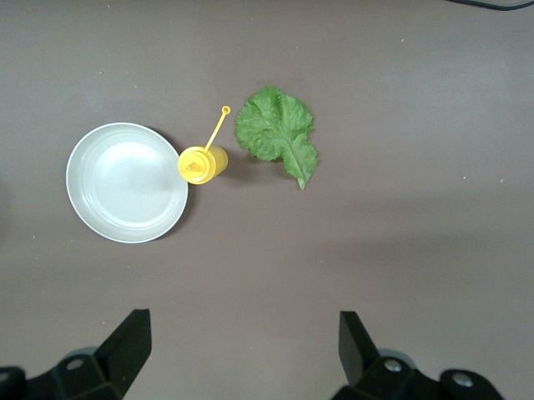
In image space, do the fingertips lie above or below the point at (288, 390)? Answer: Above
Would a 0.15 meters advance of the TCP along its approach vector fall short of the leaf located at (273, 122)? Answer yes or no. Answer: Yes
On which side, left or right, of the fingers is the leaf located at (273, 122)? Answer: Right
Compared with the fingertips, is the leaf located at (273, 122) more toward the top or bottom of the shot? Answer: Top
